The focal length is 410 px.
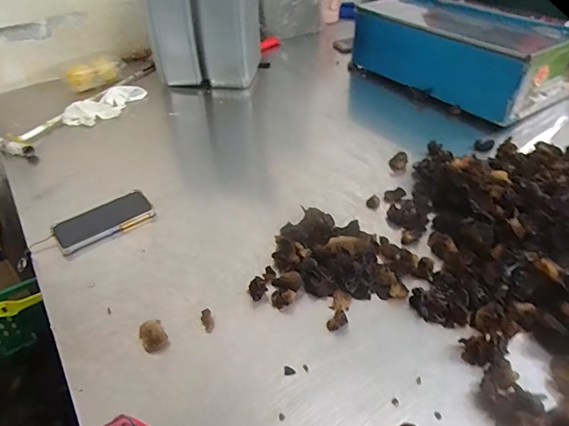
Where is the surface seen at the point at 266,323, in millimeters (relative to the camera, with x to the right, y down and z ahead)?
(-25, 152, 566)

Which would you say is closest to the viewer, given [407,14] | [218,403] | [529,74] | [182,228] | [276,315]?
[218,403]

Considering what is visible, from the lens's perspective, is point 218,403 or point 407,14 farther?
point 407,14

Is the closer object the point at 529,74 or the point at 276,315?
the point at 276,315

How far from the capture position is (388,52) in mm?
1125

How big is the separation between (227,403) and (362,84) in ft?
3.215

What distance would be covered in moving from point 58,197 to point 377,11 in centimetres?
90.4

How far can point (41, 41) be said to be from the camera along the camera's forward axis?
1.111m

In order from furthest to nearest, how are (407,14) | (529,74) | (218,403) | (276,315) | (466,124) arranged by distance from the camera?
1. (407,14)
2. (466,124)
3. (529,74)
4. (276,315)
5. (218,403)

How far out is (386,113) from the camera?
1145 millimetres

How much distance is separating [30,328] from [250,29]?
937 millimetres

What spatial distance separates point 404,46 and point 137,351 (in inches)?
38.47

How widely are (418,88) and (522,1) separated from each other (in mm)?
450

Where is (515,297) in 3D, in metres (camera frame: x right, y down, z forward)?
(0.310, 0.114, 0.563)

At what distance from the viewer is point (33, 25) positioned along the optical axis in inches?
43.28

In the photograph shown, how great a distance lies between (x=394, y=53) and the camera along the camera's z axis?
111.4cm

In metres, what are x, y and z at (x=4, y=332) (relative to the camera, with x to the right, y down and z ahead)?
(-0.664, 0.283, 0.950)

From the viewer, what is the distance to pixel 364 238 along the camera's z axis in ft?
2.191

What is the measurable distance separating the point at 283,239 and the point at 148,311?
0.228m

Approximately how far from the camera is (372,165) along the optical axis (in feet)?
2.781

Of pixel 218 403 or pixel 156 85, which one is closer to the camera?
pixel 218 403

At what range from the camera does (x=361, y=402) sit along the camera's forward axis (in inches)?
18.93

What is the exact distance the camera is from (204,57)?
43.57 inches
